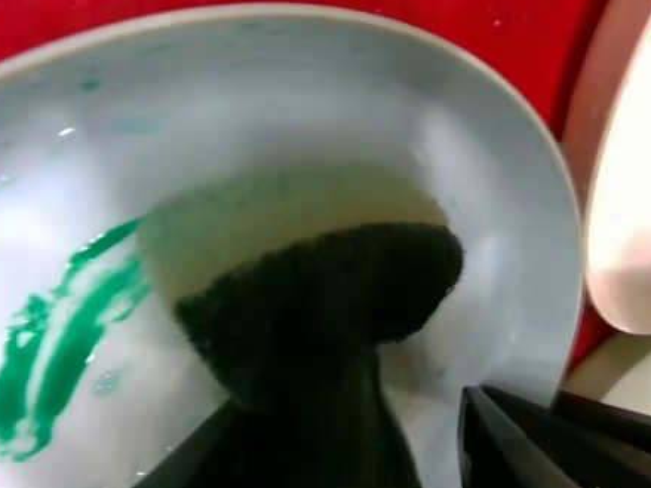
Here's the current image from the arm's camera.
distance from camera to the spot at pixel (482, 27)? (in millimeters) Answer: 110 millimeters
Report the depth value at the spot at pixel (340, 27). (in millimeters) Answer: 83 millimeters
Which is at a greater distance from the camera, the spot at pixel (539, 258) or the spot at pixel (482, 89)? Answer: the spot at pixel (539, 258)
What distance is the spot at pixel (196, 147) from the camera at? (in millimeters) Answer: 91 millimeters
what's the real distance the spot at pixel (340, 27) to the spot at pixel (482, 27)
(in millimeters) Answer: 46 millimeters
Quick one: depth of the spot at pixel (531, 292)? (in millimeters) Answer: 140 millimeters
